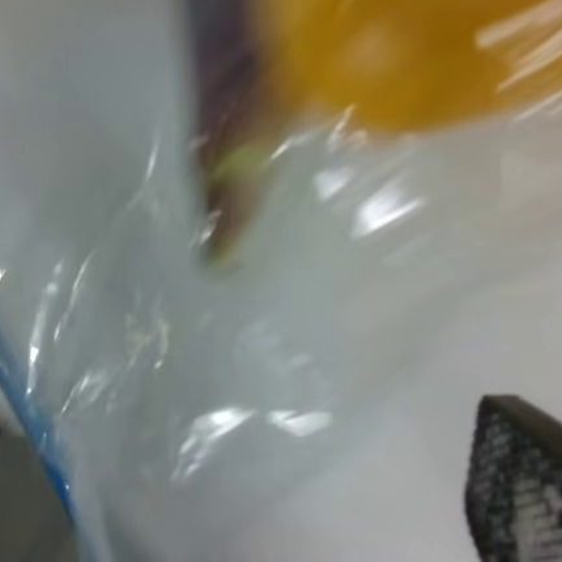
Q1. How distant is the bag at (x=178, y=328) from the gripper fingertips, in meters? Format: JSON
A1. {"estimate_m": 0.237}

